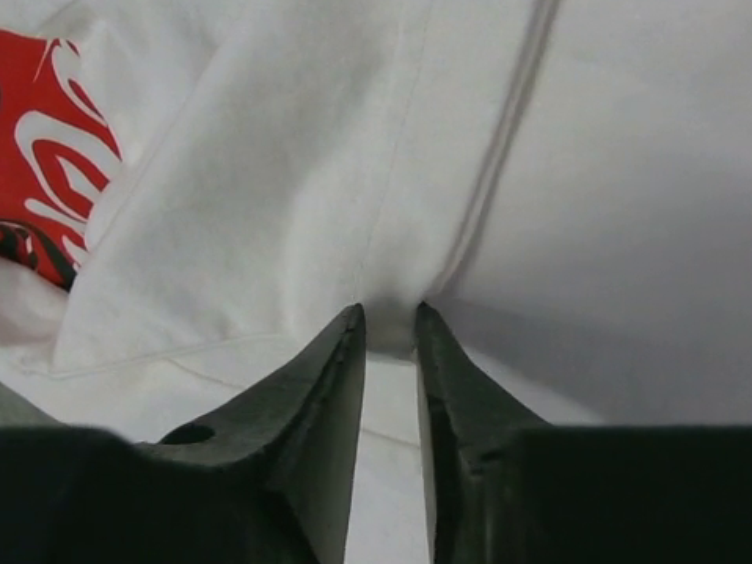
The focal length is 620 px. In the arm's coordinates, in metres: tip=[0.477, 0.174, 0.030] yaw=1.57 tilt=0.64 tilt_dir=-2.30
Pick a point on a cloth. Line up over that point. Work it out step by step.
Cloth: at (584, 109)
Where the gripper would land: (390, 318)
Error right in the image ≈ 0.040 m
Error up in the image ≈ 0.055 m
Image right, in the arm's axes = (cos(yaw), sin(yaw)) = (cos(1.57), sin(1.57)) = (0.001, 1.000)
Image up, in the arm's axes = (-sin(yaw), cos(yaw)) = (-1.000, 0.001)
Move = error right · image right + error up · image up = 0.040 · (0.001, 1.000) + 0.055 · (-1.000, 0.001) = (-0.055, 0.040) m
Target = tip + move = (0.477, 0.174) + (-0.055, 0.040) = (0.422, 0.214) m
Length of the move = √((-0.055)² + 0.040²) = 0.068 m
Already lined up (within 0.02 m)? 0.068 ≥ 0.02, so no
